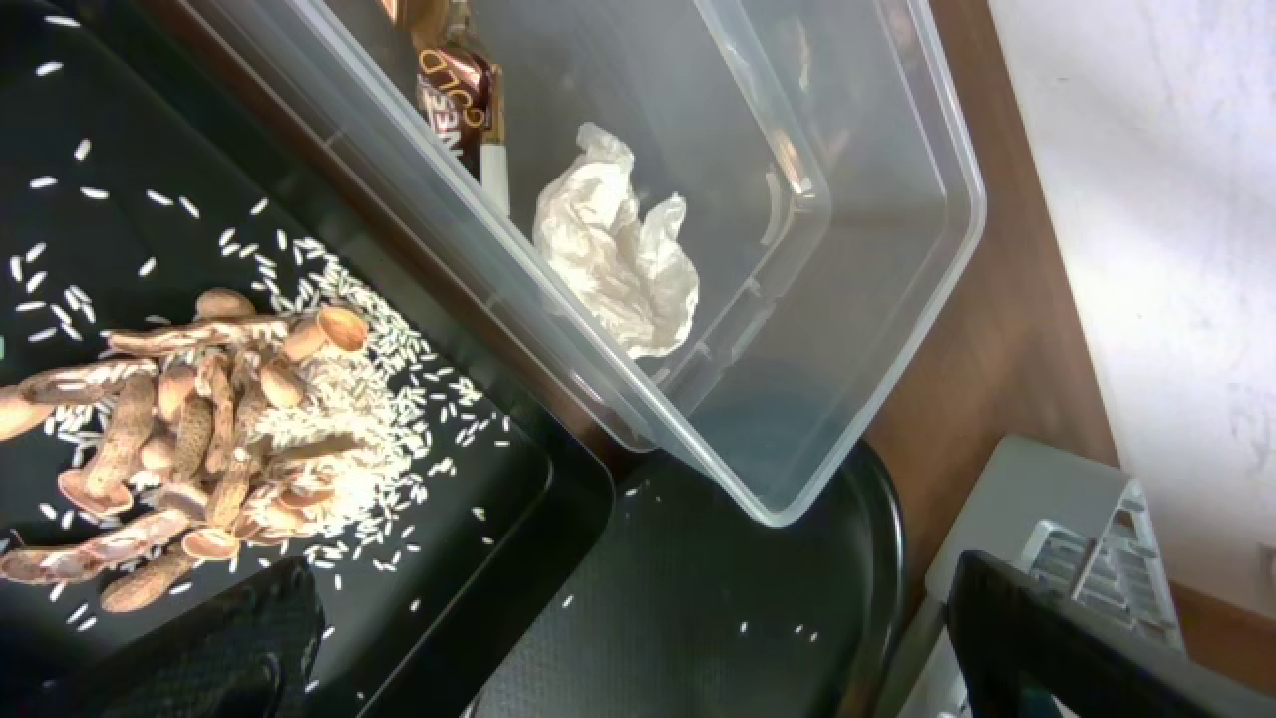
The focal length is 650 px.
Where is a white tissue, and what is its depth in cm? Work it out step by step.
Location: (619, 258)
Edge pixels: (562, 176), (692, 316)
Size in pixels = sqrt((692 - 562)^2 + (316 - 176)^2) = 191 px
True size ≈ 7.2 cm
Distance from the camera = focal length * true size / size in pixels = 650 * 7.2 / 191 = 24.5 cm
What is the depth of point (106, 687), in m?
0.060
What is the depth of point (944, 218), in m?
0.303
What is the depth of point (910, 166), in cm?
30.4
